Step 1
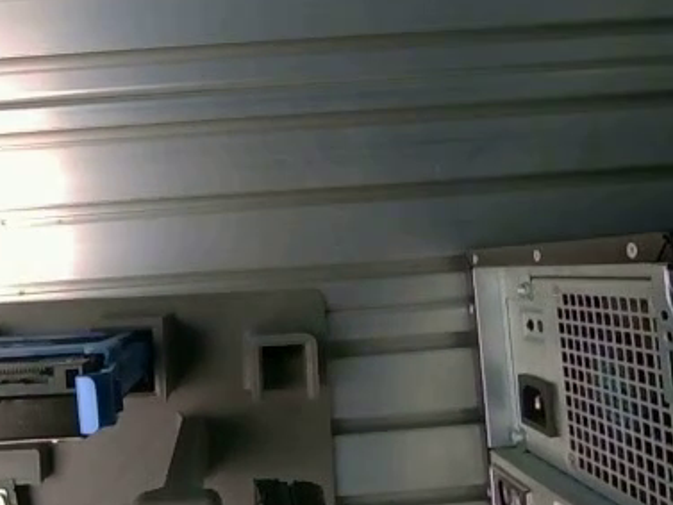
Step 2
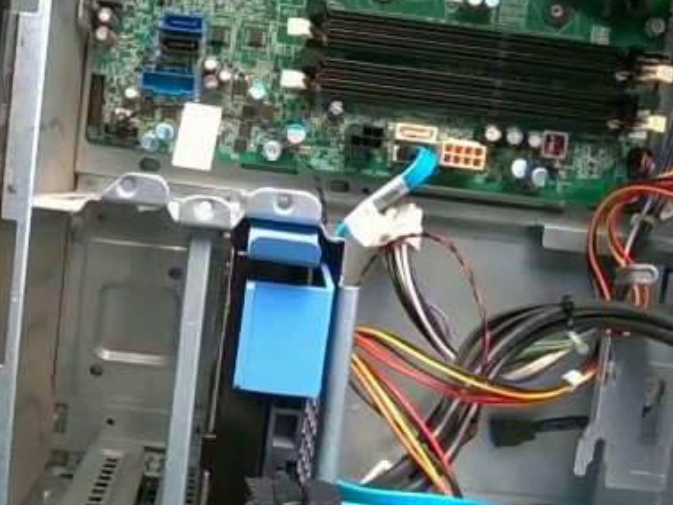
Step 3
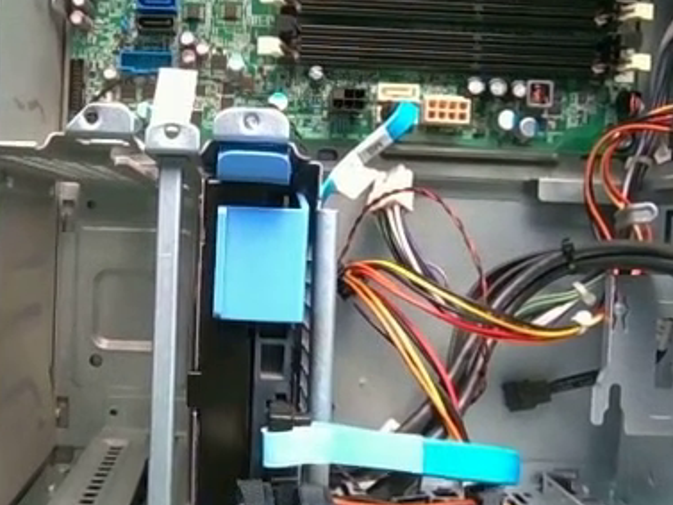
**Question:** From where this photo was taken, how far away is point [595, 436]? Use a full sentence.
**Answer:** From the viewpoint of this photo, point [595, 436] is 344 mm away.

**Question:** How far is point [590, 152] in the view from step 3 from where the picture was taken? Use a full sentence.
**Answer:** Point [590, 152] in the view from step 3 is at a depth of 306 mm.

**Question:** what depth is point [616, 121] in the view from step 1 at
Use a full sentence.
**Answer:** Point [616, 121] in the view from step 1 appears at a camera distance of 397 mm.

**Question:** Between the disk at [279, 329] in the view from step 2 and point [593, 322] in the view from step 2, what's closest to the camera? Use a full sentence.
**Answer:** Of the disk at [279, 329] in the view from step 2 and point [593, 322] in the view from step 2, the one in front from the camera's view is the disk at [279, 329] in the view from step 2.

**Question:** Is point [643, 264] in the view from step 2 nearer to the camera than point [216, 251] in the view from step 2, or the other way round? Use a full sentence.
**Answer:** From the camera's viewpoint, the closer of point [216, 251] in the view from step 2 and point [643, 264] in the view from step 2 is point [216, 251] in the view from step 2.

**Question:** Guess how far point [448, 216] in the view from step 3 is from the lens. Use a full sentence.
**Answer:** The estimated depth of point [448, 216] in the view from step 3 from the camera is 329 mm.

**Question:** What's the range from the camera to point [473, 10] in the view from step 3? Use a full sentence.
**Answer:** The photo places point [473, 10] in the view from step 3 at a depth of 307 mm.

